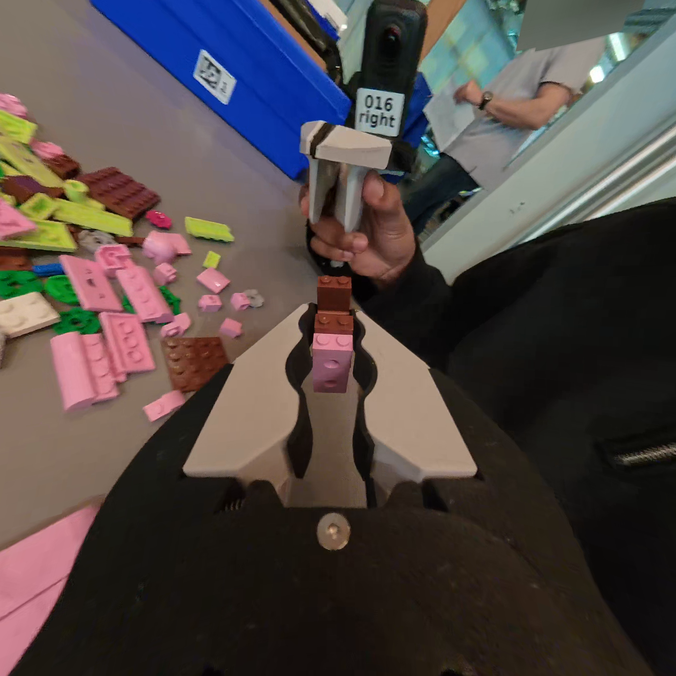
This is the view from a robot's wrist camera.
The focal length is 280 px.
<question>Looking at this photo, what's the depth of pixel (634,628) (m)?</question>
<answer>0.154 m</answer>
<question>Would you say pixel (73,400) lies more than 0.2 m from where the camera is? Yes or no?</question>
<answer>no</answer>
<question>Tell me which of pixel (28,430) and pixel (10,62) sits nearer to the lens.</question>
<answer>pixel (28,430)</answer>
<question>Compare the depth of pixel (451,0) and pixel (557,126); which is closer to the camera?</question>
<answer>pixel (451,0)</answer>
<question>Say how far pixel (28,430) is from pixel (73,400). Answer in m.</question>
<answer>0.015 m</answer>
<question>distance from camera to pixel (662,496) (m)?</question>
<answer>0.167 m</answer>
